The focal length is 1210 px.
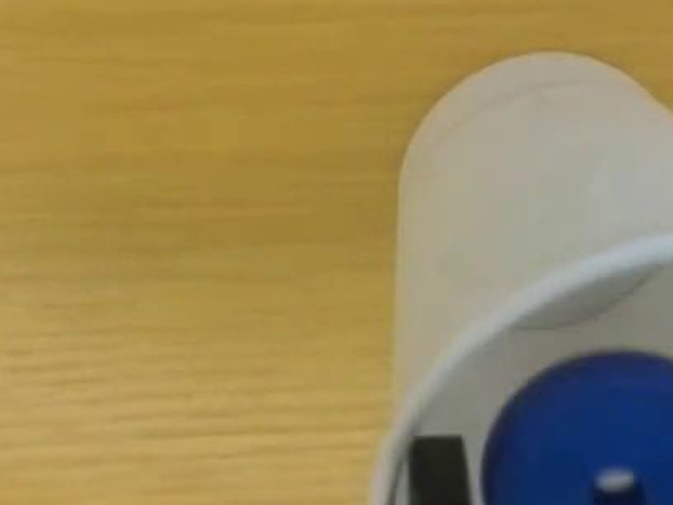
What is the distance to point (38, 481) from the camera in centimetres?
28.6

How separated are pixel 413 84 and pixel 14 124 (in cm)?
7.9

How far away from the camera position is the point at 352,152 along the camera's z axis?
9.86 inches

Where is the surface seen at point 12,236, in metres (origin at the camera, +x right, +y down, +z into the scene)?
(-0.067, -0.003, 0.256)

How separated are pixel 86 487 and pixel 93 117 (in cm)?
9.3

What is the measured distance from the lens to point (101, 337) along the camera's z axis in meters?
0.269

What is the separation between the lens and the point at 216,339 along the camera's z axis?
27.0 centimetres

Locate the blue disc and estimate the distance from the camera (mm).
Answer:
(594, 418), 164 mm

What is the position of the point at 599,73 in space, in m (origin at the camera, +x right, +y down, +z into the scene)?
(0.051, -0.035, 0.237)

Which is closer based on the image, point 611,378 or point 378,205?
point 611,378

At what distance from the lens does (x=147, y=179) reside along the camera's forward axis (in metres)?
0.251

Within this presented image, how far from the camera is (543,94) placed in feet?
0.720

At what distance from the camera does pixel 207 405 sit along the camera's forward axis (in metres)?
0.278

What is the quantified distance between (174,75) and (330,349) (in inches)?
2.78

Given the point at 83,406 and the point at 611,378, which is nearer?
the point at 611,378

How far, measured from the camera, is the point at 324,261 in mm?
262

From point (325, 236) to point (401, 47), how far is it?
44 mm

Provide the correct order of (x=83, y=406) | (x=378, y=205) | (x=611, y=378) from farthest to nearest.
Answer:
(x=83, y=406)
(x=378, y=205)
(x=611, y=378)
